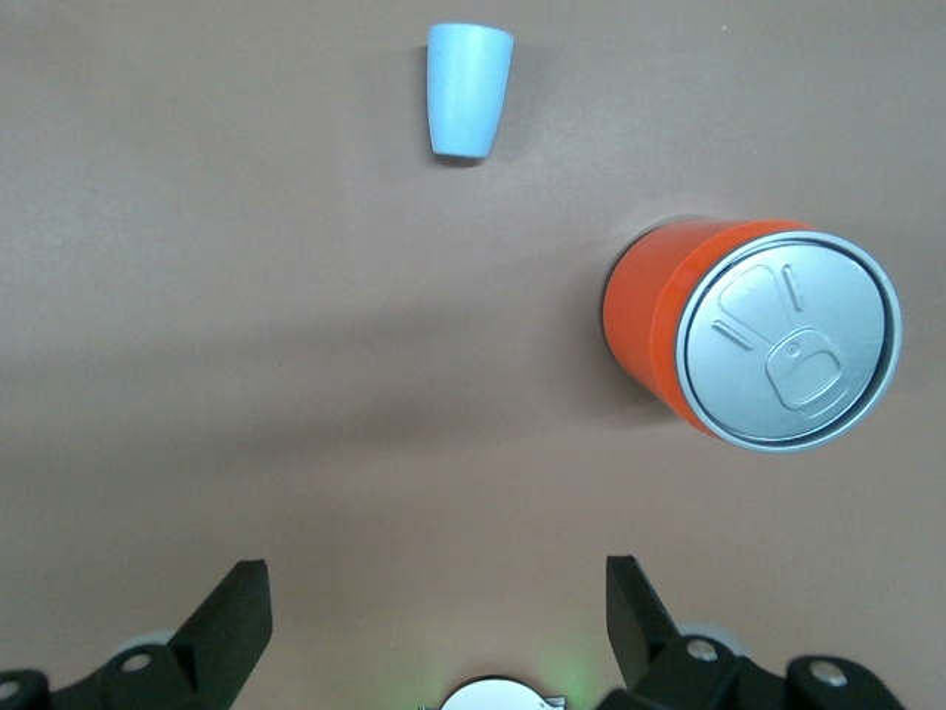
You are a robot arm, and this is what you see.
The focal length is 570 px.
1. Check whether the width of the can is under 9.2 centimetres. Yes or no?
no
2. real length of the can (cm)? Leave out the unit.
25.4
3. How far off is the light blue cup from whoever took this picture (cm)? Leave out the unit.
49.8
